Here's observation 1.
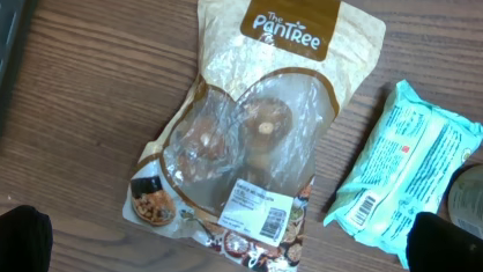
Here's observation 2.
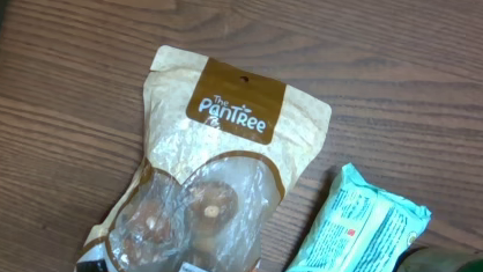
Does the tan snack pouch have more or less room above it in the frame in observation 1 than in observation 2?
less

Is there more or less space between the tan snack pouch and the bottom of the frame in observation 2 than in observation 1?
less

